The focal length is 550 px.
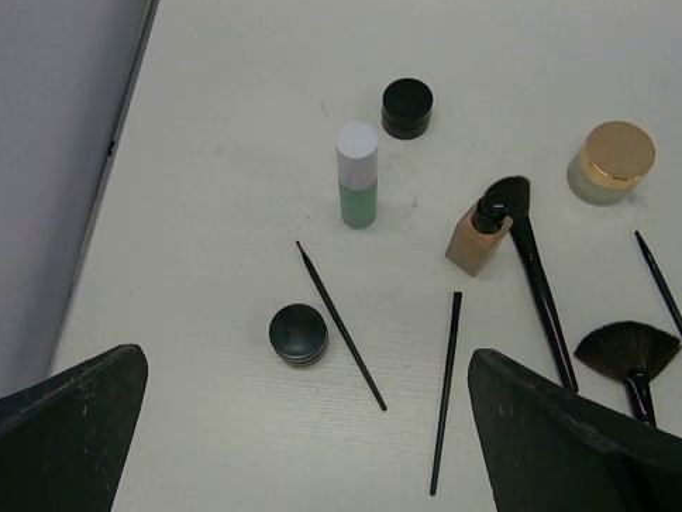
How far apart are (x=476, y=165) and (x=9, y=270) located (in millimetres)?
413

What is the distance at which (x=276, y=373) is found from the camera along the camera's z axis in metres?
0.44

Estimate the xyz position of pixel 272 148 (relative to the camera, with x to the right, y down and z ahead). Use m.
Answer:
(-0.064, -0.100, 0.524)

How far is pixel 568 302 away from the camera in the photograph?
17.95 inches

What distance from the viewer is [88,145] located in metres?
0.54

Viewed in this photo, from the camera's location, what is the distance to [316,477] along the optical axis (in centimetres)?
41.1

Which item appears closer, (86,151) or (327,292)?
(327,292)

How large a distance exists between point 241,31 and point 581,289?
0.41 m

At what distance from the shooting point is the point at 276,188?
0.51 meters

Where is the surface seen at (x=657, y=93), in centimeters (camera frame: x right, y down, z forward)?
(29.5, -15.1, 53.0)

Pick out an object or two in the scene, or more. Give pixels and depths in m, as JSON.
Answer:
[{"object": "pencil", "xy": [343, 327], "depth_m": 0.453}, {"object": "fan brush", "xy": [624, 353], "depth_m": 0.429}, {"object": "tan bottle", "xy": [481, 229], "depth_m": 0.403}, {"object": "thick brush", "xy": [541, 301], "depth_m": 0.448}, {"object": "tan jar", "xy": [612, 162], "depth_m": 0.452}, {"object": "green bottle", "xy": [358, 174], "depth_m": 0.402}]

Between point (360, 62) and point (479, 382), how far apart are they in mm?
471

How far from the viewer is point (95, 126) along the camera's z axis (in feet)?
1.79

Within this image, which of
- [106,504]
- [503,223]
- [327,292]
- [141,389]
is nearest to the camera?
[106,504]

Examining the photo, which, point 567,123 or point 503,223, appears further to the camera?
point 567,123

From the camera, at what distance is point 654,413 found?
0.41 meters

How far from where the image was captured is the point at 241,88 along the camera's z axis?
55.2 cm

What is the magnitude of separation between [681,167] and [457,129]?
200 mm
